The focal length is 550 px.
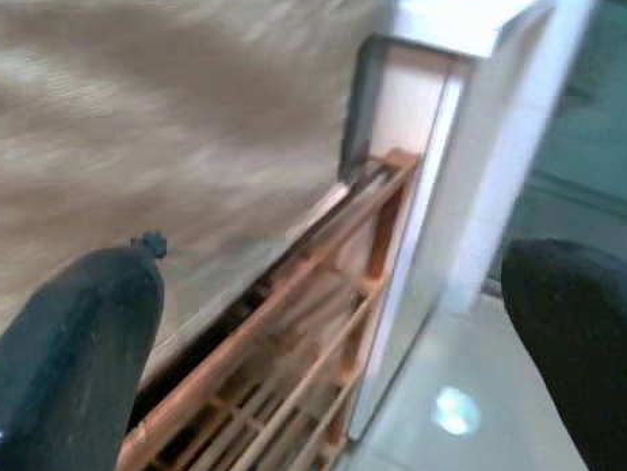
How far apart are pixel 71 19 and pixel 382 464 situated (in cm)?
99.4

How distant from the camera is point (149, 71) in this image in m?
0.230

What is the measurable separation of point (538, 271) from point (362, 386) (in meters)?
0.841

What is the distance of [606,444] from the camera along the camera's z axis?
0.252 ft

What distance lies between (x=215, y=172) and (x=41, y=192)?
0.367 ft

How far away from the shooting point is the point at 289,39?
31.5 cm

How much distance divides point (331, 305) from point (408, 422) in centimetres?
48.9

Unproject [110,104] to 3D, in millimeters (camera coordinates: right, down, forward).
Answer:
(-83, -54, 220)

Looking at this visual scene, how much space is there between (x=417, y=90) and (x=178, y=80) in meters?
0.428

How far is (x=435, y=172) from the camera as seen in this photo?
66.9 centimetres

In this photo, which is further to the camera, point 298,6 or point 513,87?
point 513,87

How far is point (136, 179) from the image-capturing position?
251 millimetres

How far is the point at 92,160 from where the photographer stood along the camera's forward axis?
22.4cm

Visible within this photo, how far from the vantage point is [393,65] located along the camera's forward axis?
2.041ft

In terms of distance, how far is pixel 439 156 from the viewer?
2.155ft

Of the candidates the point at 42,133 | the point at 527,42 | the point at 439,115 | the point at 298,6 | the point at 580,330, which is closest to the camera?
the point at 580,330

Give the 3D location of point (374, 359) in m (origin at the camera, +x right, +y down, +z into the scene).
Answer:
(0.093, 0.190, 0.864)

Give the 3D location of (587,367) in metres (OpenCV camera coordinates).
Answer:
(0.039, 0.019, 0.080)

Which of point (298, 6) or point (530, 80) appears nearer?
point (298, 6)

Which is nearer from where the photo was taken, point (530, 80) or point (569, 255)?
point (569, 255)

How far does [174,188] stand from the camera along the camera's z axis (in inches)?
10.99

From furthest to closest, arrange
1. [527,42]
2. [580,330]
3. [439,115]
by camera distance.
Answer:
[527,42]
[439,115]
[580,330]
